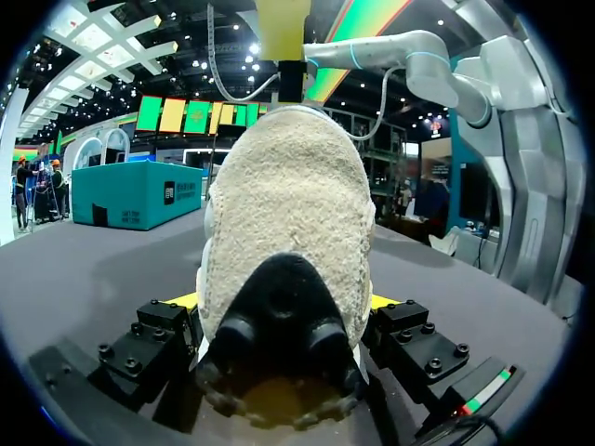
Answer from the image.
[request] From where the camera stands, is the point at column 329, row 137 or the point at column 370, row 74 closer? Tell me briefly.
[reply] The point at column 329, row 137 sits closer.
[request] What distance is the point at column 209, row 281 from the camera at? Tell me briefly.
[reply] Close to 6.5 centimetres.
[request] is the point at column 147, row 262 closer than 40 centimetres to the camera
True or false?
[reply] True
[request] Depth estimate for the point at column 432, row 183, please. Tell me briefly.
[reply] 331.2 centimetres from the camera.
[request] Compute the depth of the point at column 317, row 240 in camera coordinates. Tell me briefly.
[reply] Somewhere near 6.7 centimetres.
[request] i need the depth for the point at column 376, row 254
Tell me briefly.
[reply] It's roughly 31.1 centimetres from the lens.
[request] Compute the norm of the vector from the point at column 209, row 281 to the point at column 432, row 183. Tell me briefly.
[reply] My estimate is 450.7 centimetres.
[request] Compute the norm of the vector from the point at column 329, row 137 to the point at column 376, row 254. Tell me briefly.
[reply] Just about 27.9 centimetres.
